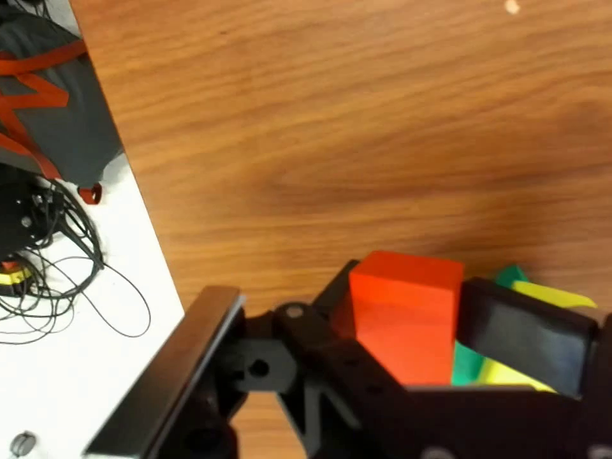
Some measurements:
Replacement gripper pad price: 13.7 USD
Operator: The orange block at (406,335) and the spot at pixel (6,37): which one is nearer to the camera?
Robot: the orange block at (406,335)
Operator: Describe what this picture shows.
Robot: A black gripper is around a red-orange block over a brown wooden surface, with green and yellow pieces beside it and a dark bag and tangled cables on a white surface to the left.
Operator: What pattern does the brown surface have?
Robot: It has a streaky wood grain pattern.
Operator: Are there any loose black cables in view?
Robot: Yes, there are thin black cables tangled on the white surface at the left.
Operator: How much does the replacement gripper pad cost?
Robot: 13.7 USD
